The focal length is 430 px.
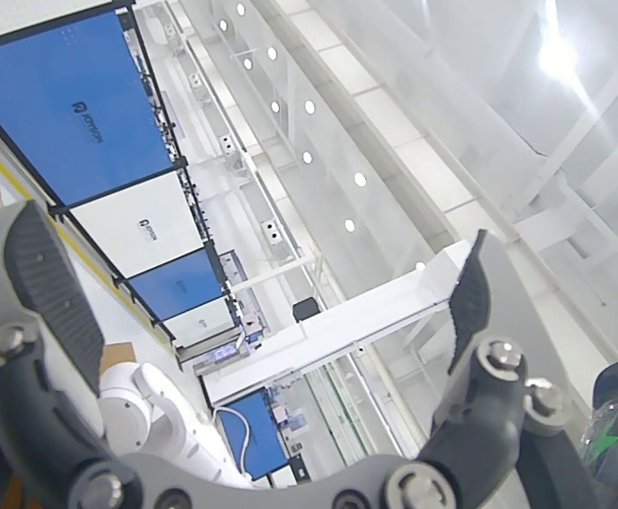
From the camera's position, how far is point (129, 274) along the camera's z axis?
4.361 metres

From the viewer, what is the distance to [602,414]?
1.718 feet

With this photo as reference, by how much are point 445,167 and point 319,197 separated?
2.610 metres

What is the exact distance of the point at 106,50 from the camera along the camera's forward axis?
7.573 feet

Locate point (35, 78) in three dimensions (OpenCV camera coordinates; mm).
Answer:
(-1608, -1032, 2224)

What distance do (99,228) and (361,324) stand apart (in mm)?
3633

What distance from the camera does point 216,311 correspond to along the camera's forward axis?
5.884 metres

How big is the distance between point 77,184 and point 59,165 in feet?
0.819

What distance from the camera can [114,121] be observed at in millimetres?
2731

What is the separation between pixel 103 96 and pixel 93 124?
234 mm

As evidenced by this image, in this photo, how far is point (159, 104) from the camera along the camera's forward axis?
110.87 inches

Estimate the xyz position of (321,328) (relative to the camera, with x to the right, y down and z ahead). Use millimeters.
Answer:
(173, 993, 5903)

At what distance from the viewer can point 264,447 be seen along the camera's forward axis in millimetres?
6225

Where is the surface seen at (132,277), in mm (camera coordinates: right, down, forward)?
(-1883, 253, 4425)

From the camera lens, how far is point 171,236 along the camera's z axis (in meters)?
4.193

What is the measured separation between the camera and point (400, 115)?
6.377 metres
